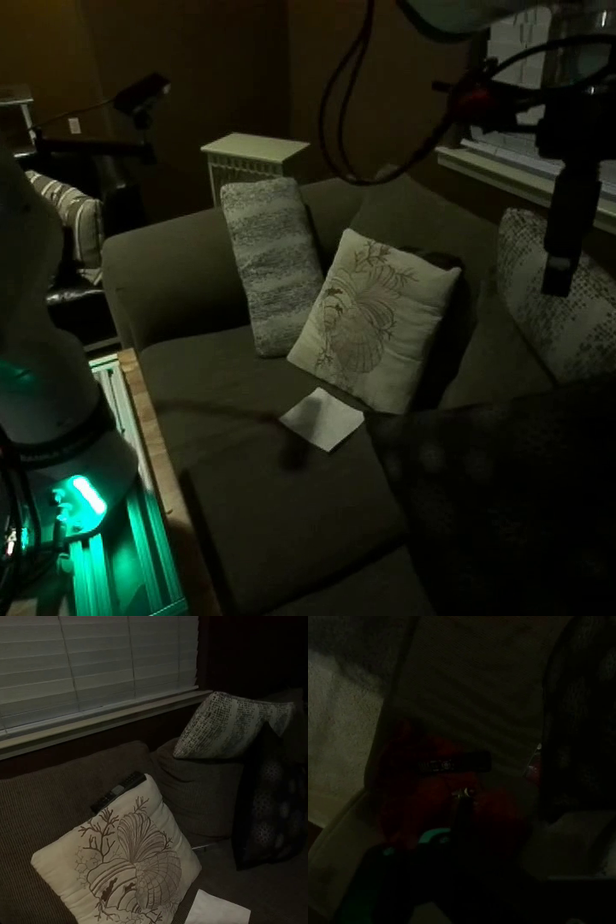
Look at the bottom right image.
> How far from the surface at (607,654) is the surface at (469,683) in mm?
Approximately 413 mm.
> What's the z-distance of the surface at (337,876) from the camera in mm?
Approximately 1001 mm.
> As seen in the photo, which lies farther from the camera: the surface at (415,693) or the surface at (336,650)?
The surface at (336,650).
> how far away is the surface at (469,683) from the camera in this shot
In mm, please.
Approximately 807 mm.
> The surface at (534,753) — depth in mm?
Approximately 847 mm.
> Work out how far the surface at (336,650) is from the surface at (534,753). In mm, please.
Approximately 970 mm.
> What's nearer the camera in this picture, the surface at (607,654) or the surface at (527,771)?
The surface at (607,654).
